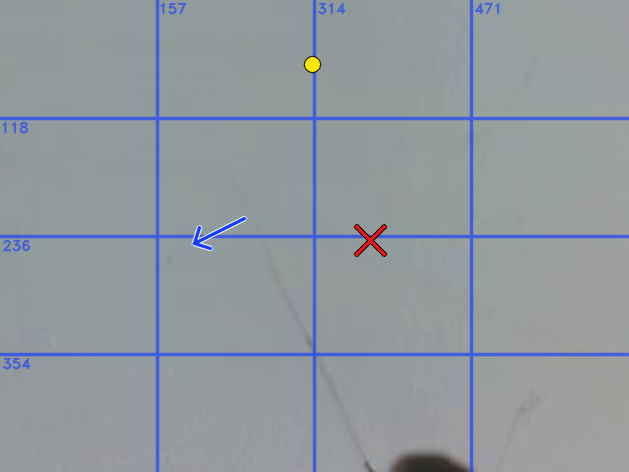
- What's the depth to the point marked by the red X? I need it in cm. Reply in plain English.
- About 51 cm.
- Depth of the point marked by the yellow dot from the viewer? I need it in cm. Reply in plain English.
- About 50 cm from the camera.
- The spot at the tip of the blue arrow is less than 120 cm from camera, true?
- Yes
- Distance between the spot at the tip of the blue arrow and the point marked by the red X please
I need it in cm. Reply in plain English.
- That's roughly 7 cm.
